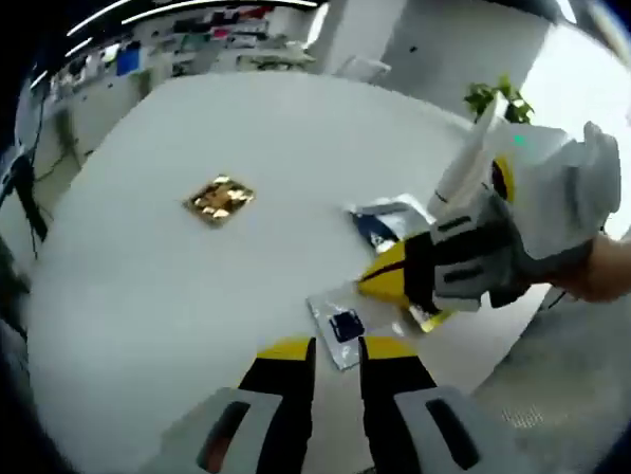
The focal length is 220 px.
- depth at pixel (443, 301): 0.120 meters.
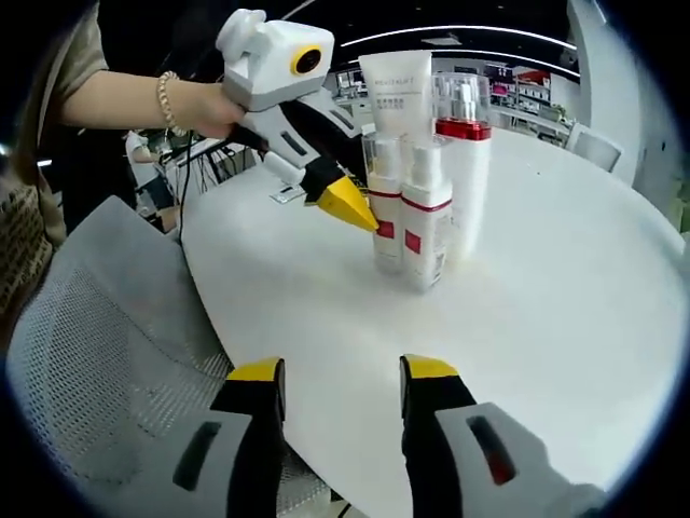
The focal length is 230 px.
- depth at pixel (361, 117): 2.591 meters.
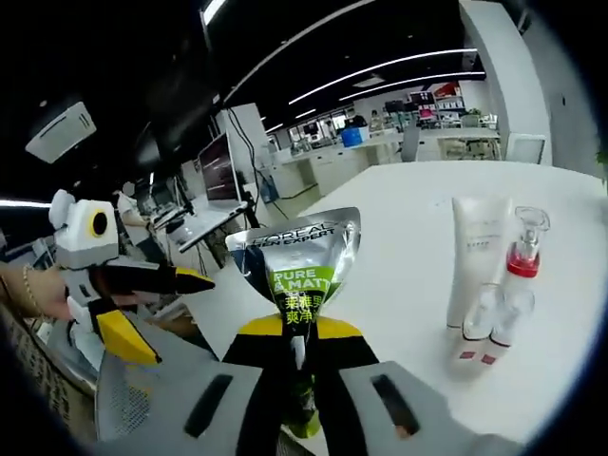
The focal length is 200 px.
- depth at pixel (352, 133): 2.515 meters.
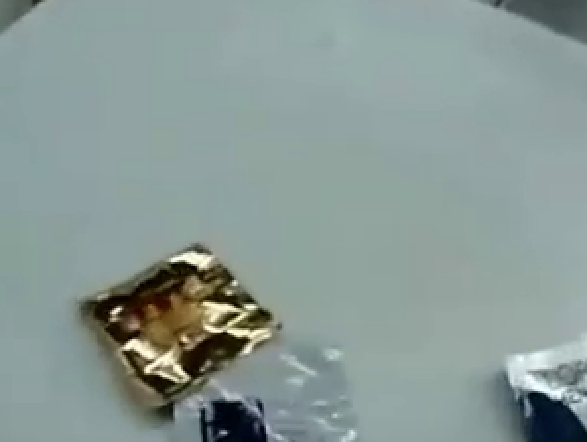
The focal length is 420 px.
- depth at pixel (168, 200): 0.212 meters.
